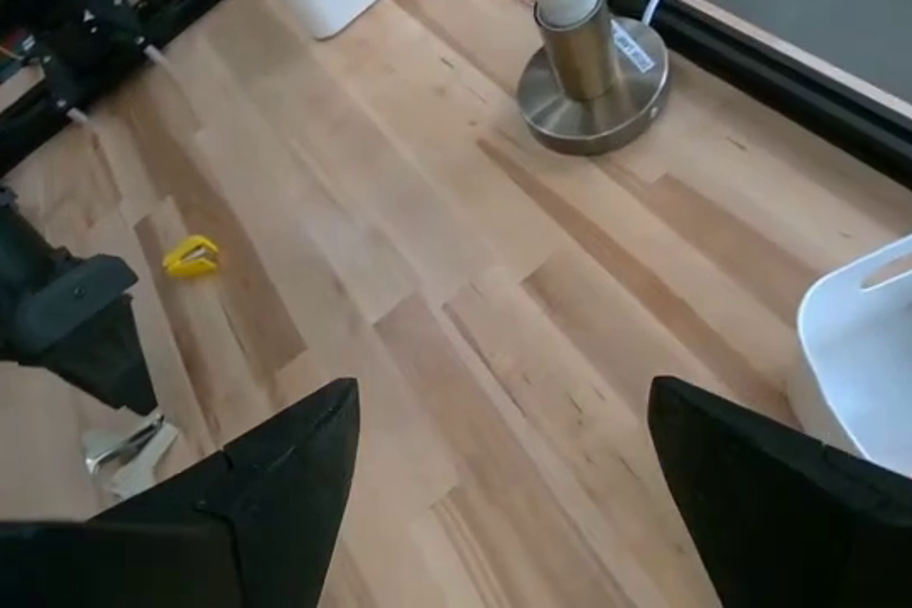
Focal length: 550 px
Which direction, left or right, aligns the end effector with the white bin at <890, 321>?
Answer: With respect to the fingers, the white bin at <890, 321> is located on the right.
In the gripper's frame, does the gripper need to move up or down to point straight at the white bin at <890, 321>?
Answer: In the end effector's frame, the vertical direction toward the white bin at <890, 321> is down.
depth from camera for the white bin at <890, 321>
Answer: Measured from the camera, the white bin at <890, 321> is 25.5 cm away.
